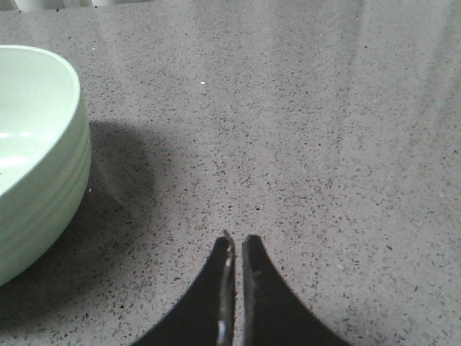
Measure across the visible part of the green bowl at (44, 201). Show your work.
Physical size ≈ 13.7 cm
Edges: (45, 50), (45, 251)
Size in pixels = 251 − 50 = 201 px
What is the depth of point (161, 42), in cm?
45.8
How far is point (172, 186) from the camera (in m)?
0.279
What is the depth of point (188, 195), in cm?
27.1
